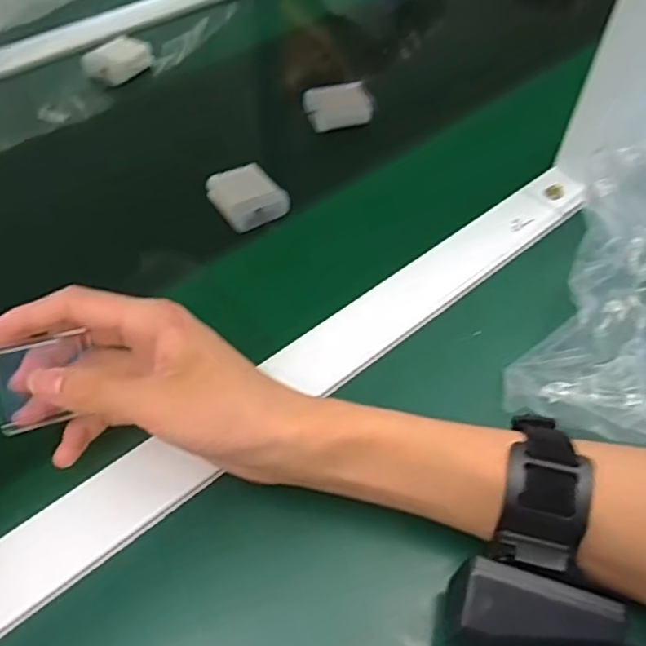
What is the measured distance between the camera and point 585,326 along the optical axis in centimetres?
34.1

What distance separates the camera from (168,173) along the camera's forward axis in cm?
101.2

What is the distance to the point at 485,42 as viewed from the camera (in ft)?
6.030

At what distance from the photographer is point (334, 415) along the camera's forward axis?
28.4 centimetres

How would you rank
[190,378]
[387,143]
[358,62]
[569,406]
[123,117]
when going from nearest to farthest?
[190,378], [569,406], [123,117], [358,62], [387,143]

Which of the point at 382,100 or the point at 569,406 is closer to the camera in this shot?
the point at 569,406

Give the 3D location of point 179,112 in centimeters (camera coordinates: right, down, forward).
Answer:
(-21.7, -31.8, 92.8)

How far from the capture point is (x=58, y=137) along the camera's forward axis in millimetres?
931

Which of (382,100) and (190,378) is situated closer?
(190,378)

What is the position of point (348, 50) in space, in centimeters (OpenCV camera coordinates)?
(4.3, -45.1, 101.7)

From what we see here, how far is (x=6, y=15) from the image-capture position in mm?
563

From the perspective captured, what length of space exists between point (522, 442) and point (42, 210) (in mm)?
938

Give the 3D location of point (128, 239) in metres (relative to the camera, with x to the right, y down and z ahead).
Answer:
(-0.344, -0.148, 1.084)

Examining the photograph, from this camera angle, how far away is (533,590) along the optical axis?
0.843 feet

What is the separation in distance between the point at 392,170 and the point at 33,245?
61.0cm

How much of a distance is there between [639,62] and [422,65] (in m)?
0.779

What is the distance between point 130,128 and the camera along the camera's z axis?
3.102 feet

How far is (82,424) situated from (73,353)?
0.123 feet

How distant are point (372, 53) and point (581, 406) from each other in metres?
0.851

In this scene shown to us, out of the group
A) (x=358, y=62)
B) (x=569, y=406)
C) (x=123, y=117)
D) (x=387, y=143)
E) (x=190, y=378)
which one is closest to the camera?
(x=190, y=378)

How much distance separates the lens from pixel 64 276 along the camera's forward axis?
3.520 ft

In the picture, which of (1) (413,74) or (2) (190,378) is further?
(1) (413,74)

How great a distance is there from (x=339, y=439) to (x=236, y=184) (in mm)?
237
